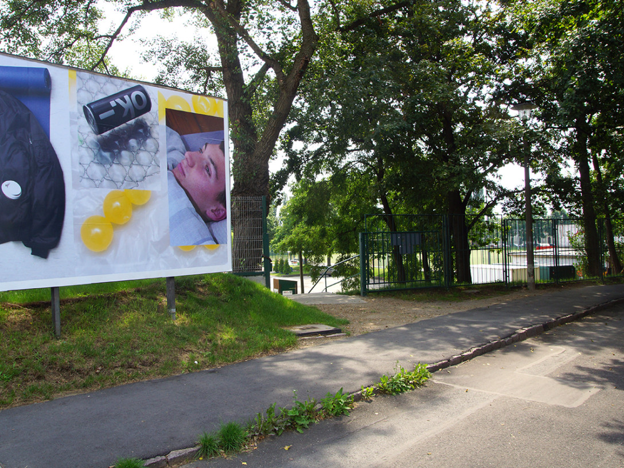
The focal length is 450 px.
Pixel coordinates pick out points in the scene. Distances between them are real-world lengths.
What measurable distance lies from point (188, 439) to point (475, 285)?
14200mm

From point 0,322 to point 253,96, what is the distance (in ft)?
33.6

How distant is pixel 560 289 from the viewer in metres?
16.2

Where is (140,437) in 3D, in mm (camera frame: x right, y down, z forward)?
(-1533, 1826, 4059)

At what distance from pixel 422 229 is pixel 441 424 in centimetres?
1138

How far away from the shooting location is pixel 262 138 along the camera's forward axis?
13.4 meters

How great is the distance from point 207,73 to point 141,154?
10.9 meters

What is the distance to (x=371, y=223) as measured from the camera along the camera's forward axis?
71.4ft

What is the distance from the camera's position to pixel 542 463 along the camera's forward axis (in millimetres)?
3778

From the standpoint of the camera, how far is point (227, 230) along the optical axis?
8.88 metres

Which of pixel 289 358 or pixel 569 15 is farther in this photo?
pixel 569 15

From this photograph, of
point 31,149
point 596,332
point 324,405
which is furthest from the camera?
point 596,332

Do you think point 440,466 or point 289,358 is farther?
point 289,358

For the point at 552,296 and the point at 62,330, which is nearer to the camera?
the point at 62,330

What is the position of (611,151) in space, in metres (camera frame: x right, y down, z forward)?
(10.80, -2.99, 16.47)

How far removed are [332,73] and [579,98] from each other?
7.26 m

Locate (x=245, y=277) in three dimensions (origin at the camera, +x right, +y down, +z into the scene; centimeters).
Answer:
(-162, 106, 1096)

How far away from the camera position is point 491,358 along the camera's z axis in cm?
728

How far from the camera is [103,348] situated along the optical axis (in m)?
6.22

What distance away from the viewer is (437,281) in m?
15.6

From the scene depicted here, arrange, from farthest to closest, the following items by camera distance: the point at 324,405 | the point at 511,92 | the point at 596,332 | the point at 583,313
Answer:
1. the point at 511,92
2. the point at 583,313
3. the point at 596,332
4. the point at 324,405

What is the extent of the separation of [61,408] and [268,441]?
235cm

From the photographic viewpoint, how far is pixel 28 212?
630 cm
